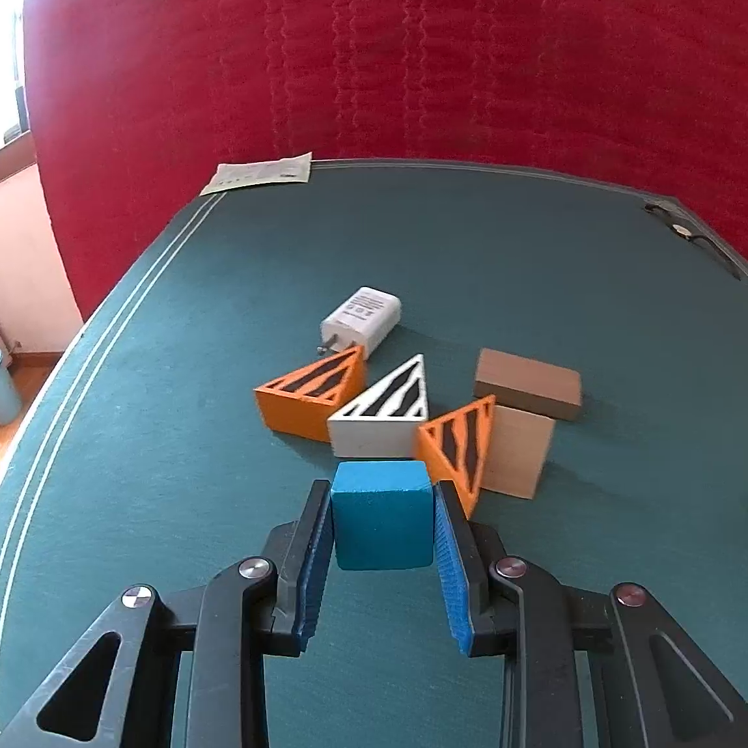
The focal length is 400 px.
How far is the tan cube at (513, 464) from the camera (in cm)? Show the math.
Real span: about 3.9 cm
Edge pixels: (507, 495), (526, 411)
Span in pixels = sqrt((526 - 507)^2 + (495 - 411)^2) = 86 px
Distance = focal length * real span / span in pixels = 400 * 3.9 / 86 = 18.1 cm
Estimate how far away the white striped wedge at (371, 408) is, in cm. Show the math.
Real span: about 3.8 cm
Edge pixels: (337, 410), (428, 405)
Span in pixels = sqrt((428 - 337)^2 + (410 - 405)^2) = 91 px
Distance = focal length * real span / span in pixels = 400 * 3.8 / 91 = 16.7 cm
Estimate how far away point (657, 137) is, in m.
0.458
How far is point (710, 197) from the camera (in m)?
0.506
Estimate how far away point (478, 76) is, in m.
0.441
